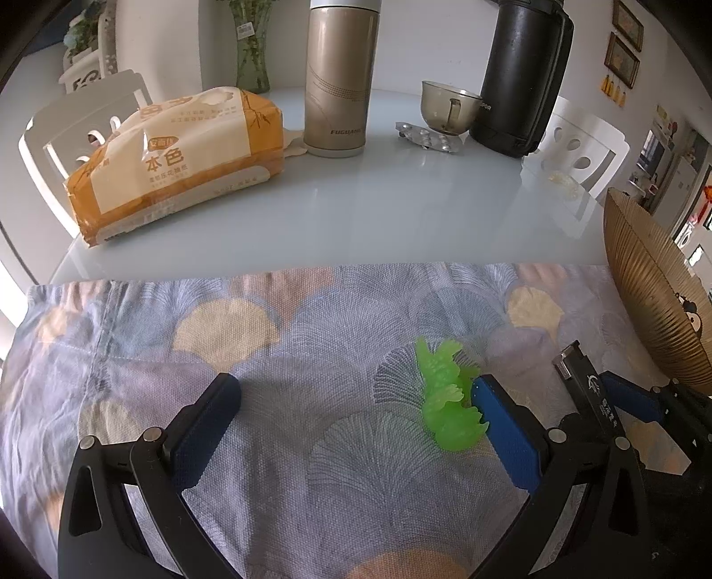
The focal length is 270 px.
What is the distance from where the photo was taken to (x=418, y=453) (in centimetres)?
10.1

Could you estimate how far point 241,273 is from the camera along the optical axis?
0.506 ft

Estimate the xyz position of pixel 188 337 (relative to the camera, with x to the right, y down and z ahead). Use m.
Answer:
(-0.085, 0.021, 0.122)

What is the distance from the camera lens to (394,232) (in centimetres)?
19.0

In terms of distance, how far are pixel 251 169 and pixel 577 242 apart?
34.1cm

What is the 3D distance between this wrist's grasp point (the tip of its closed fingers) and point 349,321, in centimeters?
2.4

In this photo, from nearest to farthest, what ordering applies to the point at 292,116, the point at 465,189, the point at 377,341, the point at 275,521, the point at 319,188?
the point at 275,521, the point at 377,341, the point at 319,188, the point at 465,189, the point at 292,116

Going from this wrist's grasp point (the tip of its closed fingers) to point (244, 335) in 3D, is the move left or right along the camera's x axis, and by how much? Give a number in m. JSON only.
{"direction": "left", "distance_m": 0.053}

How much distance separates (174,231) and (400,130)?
0.313 meters

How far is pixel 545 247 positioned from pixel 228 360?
26.7 centimetres

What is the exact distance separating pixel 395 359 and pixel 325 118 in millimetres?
241

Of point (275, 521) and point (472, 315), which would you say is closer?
point (275, 521)

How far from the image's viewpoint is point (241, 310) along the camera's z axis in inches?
5.31

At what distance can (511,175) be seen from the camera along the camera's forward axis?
0.310 metres

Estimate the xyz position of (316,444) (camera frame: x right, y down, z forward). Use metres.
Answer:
(-0.015, 0.060, 0.100)

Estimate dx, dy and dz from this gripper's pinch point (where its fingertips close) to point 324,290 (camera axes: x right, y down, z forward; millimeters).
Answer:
(-15, -38, 17)

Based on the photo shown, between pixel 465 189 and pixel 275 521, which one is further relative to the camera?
pixel 465 189

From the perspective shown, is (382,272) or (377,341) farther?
(382,272)

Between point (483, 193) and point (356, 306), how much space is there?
210mm

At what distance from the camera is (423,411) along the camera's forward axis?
0.357 feet

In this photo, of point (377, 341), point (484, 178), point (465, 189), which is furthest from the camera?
point (484, 178)

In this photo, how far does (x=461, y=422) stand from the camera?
9.4 cm

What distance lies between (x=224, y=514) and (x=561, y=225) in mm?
381

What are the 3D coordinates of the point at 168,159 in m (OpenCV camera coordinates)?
(-0.139, -0.104, 0.152)

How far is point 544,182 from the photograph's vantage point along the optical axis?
32.7 centimetres

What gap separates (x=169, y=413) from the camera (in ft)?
0.313

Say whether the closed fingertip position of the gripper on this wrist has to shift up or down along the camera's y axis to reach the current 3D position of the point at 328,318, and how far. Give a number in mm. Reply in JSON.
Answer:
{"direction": "up", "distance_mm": 24}
